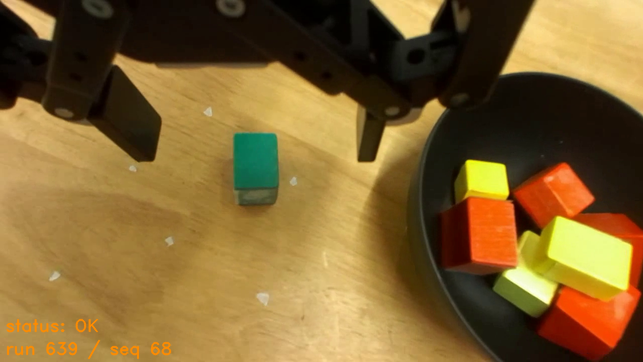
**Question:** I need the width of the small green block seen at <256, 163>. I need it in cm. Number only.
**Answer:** 2.4

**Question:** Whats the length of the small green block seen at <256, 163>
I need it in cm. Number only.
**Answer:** 4.4

